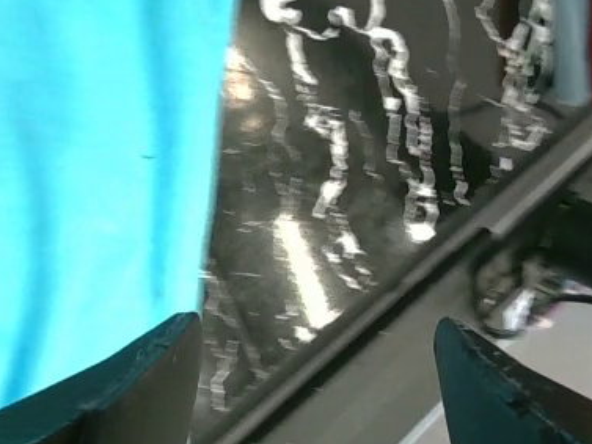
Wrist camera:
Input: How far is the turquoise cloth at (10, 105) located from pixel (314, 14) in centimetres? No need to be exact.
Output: around 13 cm
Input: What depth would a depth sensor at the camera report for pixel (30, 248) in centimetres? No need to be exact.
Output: around 22 cm
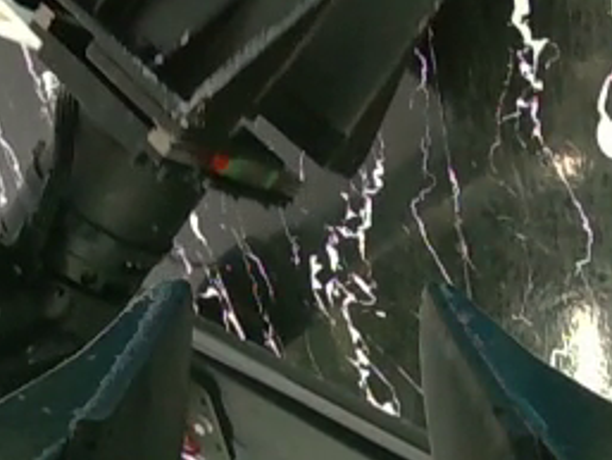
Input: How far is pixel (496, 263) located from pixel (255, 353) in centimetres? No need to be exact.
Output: around 23 cm
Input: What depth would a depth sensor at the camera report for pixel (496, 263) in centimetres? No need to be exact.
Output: around 37 cm
